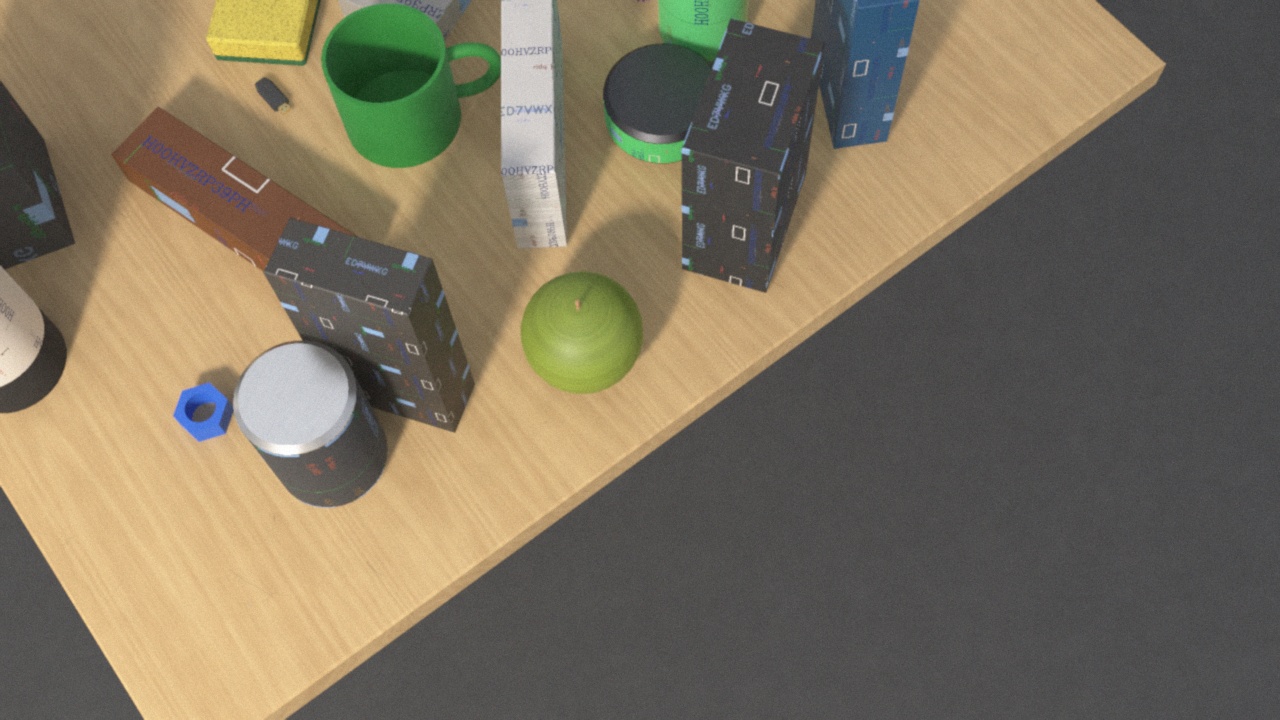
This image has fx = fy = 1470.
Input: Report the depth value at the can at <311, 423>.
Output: 87.2 cm.
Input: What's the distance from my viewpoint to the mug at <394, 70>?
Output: 109.7 cm.
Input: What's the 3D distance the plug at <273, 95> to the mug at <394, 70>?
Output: 9.1 cm.
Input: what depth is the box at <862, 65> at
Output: 97.2 cm.
